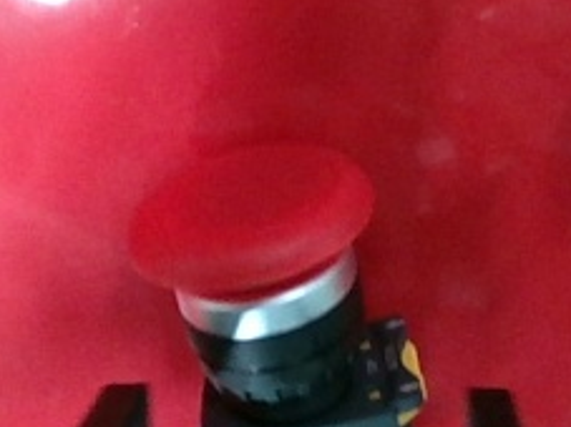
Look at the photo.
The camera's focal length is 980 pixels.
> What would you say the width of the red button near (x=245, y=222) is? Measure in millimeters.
41 mm.
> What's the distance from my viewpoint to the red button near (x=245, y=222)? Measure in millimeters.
155 mm.
